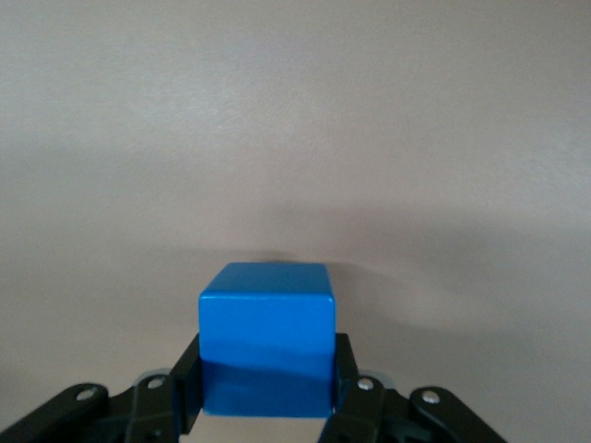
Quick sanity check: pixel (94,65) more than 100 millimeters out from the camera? Yes
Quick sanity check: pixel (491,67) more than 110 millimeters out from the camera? Yes
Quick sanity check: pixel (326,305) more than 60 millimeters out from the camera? Yes
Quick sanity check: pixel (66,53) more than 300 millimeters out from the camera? No
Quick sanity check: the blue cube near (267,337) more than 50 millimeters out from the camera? Yes
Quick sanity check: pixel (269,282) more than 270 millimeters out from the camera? No
